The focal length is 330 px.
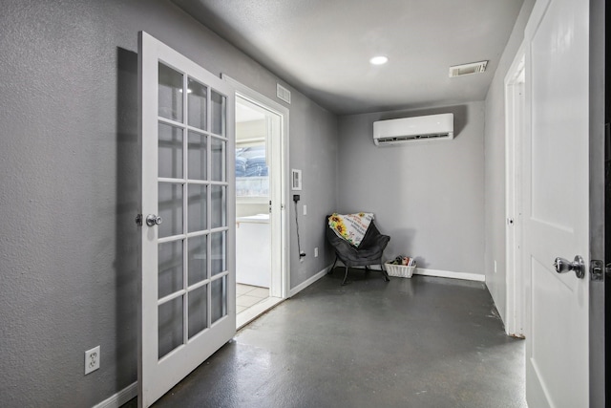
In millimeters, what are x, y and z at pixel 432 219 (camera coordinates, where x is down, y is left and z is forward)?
(205, -1710, 4379)

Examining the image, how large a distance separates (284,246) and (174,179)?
1.72m

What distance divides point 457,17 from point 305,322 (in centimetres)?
253

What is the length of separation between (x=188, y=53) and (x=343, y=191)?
3.13 meters

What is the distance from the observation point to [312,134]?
13.3 feet

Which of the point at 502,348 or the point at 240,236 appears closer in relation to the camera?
the point at 502,348

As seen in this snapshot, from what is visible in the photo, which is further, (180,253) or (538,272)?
(180,253)

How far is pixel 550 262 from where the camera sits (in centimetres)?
126

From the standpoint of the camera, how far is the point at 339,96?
3877mm

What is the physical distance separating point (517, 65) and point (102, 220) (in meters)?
2.64

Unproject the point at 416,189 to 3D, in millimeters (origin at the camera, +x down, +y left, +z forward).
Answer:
(-195, -1516, 4449)

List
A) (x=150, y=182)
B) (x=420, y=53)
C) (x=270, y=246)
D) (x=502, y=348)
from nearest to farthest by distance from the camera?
(x=150, y=182) → (x=502, y=348) → (x=420, y=53) → (x=270, y=246)

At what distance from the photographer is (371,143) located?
4.66m

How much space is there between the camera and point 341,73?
314 cm

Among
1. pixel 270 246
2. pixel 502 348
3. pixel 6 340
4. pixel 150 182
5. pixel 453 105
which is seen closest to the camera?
pixel 6 340

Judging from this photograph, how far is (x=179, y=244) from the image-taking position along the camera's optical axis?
1932 millimetres

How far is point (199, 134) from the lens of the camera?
206 cm

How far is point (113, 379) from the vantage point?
1.64 metres

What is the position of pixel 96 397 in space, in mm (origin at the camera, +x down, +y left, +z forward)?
(931, 1002, 1568)

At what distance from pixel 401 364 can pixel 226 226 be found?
1.48 meters

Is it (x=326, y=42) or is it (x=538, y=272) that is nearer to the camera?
(x=538, y=272)

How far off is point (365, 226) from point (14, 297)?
3.53 metres

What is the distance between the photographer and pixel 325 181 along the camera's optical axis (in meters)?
4.41
